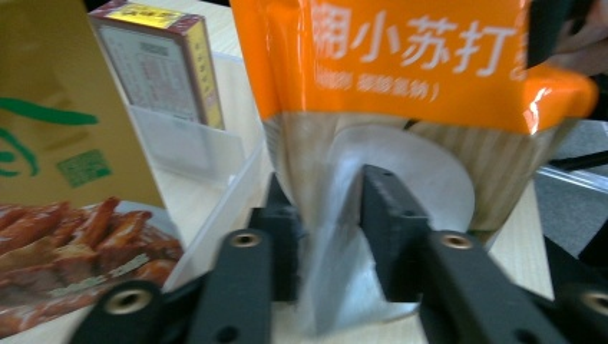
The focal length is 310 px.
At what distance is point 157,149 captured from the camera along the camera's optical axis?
243mm

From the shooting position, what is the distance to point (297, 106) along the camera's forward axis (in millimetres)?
82

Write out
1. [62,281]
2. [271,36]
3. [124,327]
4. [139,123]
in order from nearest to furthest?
[124,327] < [271,36] < [62,281] < [139,123]

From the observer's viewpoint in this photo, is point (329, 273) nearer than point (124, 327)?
No

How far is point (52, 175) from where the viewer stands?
0.363 ft

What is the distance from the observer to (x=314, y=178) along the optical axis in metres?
0.091

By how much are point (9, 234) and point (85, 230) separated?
0.077 feet

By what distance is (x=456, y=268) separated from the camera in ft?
0.202

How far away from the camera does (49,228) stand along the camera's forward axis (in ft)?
0.403

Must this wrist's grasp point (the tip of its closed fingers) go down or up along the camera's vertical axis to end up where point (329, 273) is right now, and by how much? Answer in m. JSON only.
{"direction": "down", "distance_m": 0.026}

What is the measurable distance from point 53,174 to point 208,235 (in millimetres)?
85

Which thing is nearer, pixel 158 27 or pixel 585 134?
pixel 158 27

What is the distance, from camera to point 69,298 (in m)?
0.159

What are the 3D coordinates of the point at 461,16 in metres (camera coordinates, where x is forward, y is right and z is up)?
(0.078, 0.039, 0.039)

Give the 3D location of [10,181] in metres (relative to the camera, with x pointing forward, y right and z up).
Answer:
(0.105, -0.100, -0.003)

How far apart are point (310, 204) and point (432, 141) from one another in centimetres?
4.4

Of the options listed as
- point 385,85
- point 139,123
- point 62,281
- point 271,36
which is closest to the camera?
point 271,36

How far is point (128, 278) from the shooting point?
0.163 m

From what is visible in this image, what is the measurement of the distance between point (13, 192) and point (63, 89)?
0.044 meters

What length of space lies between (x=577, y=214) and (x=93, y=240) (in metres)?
1.427

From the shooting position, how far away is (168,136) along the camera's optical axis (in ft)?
0.736

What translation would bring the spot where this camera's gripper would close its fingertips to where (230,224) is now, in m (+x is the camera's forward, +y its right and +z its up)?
(0.110, -0.063, -0.030)

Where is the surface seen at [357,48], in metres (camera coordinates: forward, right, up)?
(0.093, 0.016, 0.037)

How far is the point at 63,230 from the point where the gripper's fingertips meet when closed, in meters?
0.110

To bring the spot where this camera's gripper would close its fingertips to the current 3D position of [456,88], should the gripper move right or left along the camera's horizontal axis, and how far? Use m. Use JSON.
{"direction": "right", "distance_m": 0.037}

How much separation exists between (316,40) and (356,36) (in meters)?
0.012

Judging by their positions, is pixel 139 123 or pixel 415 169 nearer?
pixel 415 169
